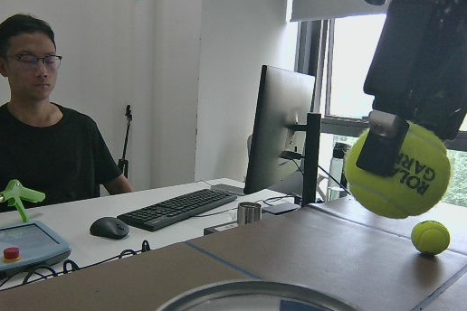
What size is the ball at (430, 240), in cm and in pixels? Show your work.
Actual size ≈ 6.2 cm
Edges: (430, 221), (430, 254)
Size in the image = 254 - 221 = 33 px
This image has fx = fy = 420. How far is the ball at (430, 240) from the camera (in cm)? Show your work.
Depth = focal length × actual size / size in the image = 420 × 6.2 / 33 = 78.9 cm
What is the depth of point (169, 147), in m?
2.542
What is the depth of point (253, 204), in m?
1.016
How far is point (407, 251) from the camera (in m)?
0.817
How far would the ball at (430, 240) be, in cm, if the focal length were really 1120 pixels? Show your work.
Depth = focal length × actual size / size in the image = 1120 × 6.2 / 33 = 210.4 cm
